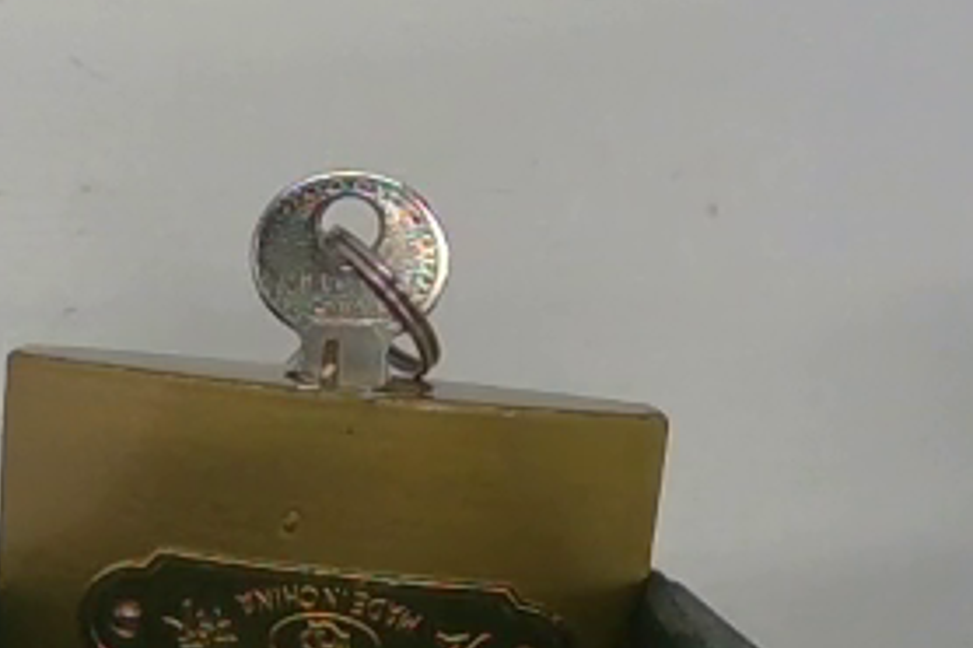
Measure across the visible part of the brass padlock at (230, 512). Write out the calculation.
Actual size ≈ 6.5 cm
Edges: (1, 492), (649, 551)
Apparent size = √((649 − 1)² + (551 − 492)²) = 651 px
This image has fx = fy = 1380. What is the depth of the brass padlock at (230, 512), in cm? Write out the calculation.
Distance from the camera = focal length × actual size / apparent size = 1380 × 6.5 / 651 = 13.8 cm
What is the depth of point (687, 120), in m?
0.320
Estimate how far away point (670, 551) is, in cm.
29.6
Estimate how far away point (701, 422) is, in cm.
30.4
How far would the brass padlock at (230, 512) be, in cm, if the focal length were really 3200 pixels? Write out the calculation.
Distance from the camera = focal length × actual size / apparent size = 3200 × 6.5 / 651 = 32.0 cm
